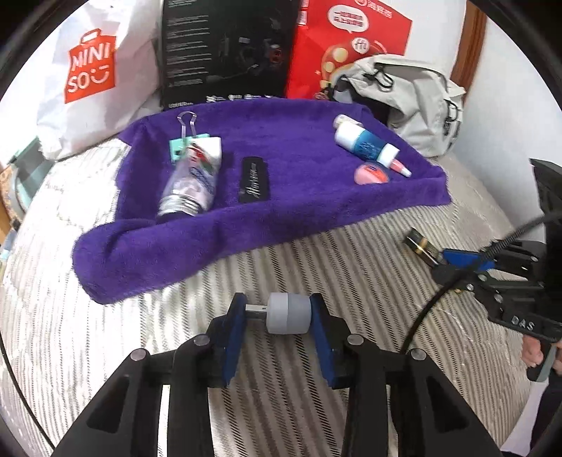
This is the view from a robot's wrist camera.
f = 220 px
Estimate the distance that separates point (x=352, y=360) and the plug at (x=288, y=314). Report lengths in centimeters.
approx 4.4 centimeters
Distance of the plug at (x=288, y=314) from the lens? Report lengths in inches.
Estimated at 4.2 inches.
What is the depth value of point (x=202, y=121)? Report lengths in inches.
I'd say 9.0 inches.
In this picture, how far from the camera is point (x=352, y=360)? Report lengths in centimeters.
Close to 6.9 centimeters.
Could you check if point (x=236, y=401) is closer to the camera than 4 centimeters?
no
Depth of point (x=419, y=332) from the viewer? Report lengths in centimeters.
Close to 12.4 centimeters.
